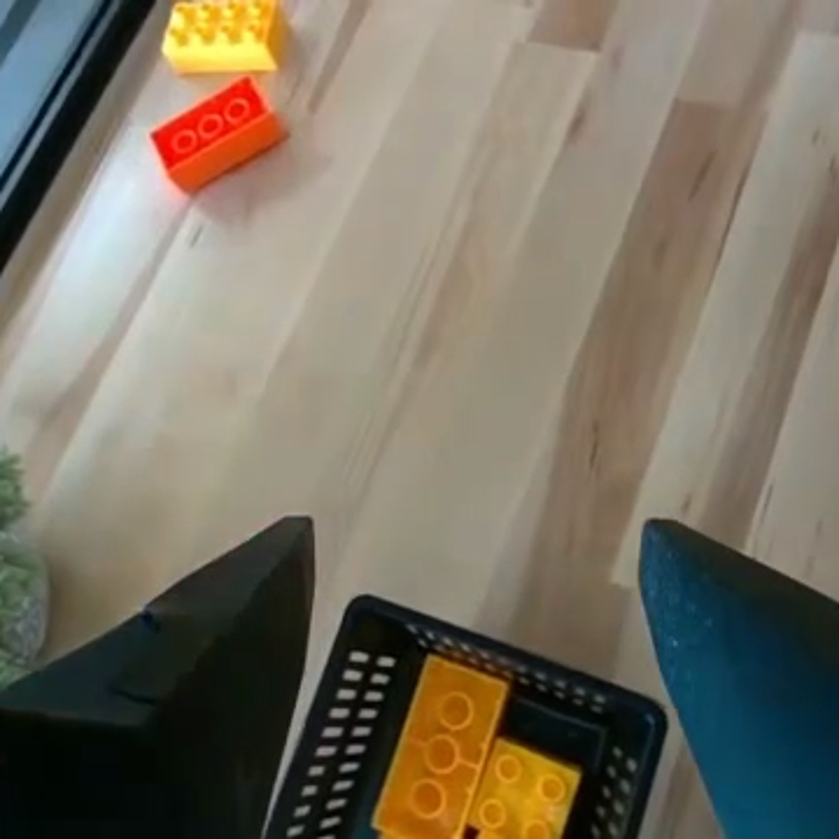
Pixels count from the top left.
Lining the jaws up with the yellow block near (527, 788) requires a translation of 3 centimeters to the right and 16 centimeters down.
The along-axis distance from the fingertips to the black basket near (586, 721) works out to 13 centimeters.
In gripper coordinates, the vertical delta from the gripper's pointing axis to the black basket near (586, 721) is 15 centimeters down.
